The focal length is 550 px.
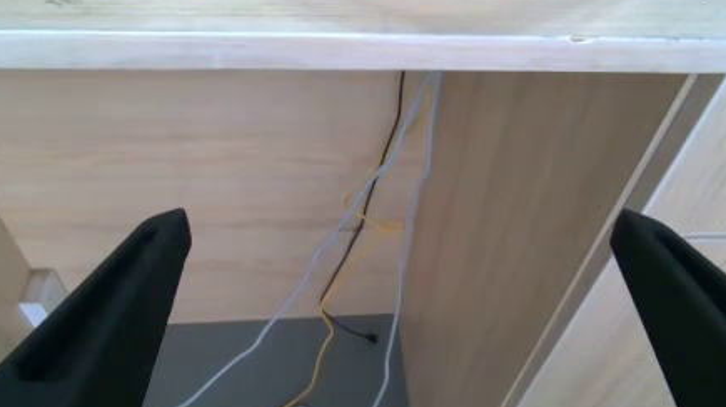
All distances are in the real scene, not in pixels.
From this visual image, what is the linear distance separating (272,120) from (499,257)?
43.8 cm

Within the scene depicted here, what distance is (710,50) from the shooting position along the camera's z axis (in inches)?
10.69

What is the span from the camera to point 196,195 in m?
0.965

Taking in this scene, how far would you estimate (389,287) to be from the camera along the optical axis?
1.177 metres

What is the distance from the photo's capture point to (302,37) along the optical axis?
249 mm

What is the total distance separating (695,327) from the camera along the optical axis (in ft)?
0.313

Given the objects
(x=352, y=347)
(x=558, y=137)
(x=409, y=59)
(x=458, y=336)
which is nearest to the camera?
(x=409, y=59)

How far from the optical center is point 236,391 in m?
1.111

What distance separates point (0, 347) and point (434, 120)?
82.9 cm

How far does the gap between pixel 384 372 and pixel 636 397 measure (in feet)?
2.143

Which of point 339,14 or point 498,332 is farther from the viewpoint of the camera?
point 498,332

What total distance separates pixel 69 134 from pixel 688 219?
2.760ft

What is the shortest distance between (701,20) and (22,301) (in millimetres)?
1106

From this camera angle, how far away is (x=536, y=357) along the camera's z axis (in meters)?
0.511

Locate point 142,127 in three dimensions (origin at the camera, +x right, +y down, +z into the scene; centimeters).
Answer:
(-34.0, -11.6, 86.4)

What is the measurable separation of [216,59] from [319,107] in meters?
0.619

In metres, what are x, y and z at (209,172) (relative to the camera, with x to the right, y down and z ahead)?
(-0.257, -0.050, 0.933)

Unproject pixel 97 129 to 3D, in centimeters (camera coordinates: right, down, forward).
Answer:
(-40.8, -11.3, 86.0)

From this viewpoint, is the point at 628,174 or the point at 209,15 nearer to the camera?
the point at 209,15

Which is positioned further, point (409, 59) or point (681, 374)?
point (409, 59)

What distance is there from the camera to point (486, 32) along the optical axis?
0.259 meters

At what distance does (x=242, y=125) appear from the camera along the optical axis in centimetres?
87.6

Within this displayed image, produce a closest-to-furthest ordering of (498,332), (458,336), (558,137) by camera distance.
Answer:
(558,137) < (498,332) < (458,336)
